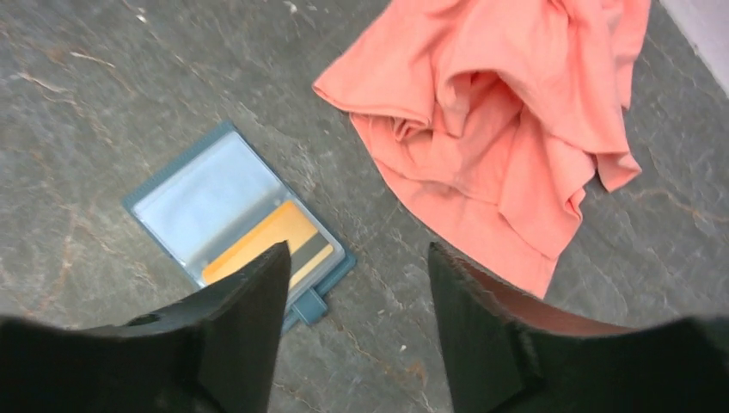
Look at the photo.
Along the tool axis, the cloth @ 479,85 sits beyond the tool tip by 19.7 cm.
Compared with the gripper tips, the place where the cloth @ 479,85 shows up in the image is higher.
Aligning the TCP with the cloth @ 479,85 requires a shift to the right.
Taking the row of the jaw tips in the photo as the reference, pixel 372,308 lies below it.
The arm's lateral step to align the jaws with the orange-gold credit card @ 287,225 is 5.6 cm to the left.
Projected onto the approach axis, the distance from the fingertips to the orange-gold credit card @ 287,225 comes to 8.8 cm.
